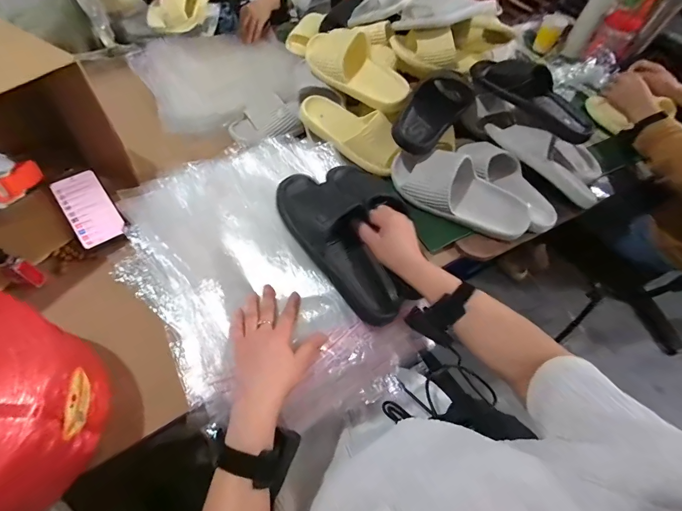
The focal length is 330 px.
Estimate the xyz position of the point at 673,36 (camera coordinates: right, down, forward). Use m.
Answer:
(1.089, -0.718, 1.094)

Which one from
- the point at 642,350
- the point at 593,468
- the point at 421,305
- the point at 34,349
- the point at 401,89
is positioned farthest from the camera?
the point at 642,350

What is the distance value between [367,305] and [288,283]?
13.6 cm

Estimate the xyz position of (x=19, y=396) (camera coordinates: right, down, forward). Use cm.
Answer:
(-32.3, 14.2, 33.5)

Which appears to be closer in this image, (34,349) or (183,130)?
(34,349)

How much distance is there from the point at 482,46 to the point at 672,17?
814 mm

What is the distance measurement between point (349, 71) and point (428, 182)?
286 mm

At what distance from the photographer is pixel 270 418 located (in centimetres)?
39.5

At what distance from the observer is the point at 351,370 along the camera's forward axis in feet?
1.575

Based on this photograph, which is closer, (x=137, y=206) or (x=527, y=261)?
(x=137, y=206)

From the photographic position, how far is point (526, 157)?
0.697m

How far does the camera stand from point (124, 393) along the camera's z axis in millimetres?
457

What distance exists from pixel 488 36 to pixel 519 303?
48.61 inches

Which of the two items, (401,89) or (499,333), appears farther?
(401,89)

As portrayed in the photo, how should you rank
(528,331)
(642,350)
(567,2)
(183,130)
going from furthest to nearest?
(642,350)
(567,2)
(183,130)
(528,331)

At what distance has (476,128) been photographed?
807 millimetres

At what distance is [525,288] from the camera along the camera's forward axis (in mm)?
1564

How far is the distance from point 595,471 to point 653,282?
108.8 centimetres

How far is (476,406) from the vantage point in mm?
510

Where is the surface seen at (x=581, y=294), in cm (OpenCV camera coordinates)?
(102.2, 16.7, 142.1)

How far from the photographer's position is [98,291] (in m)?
0.508

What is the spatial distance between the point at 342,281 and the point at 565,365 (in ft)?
0.931

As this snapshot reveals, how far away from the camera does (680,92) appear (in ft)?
2.873
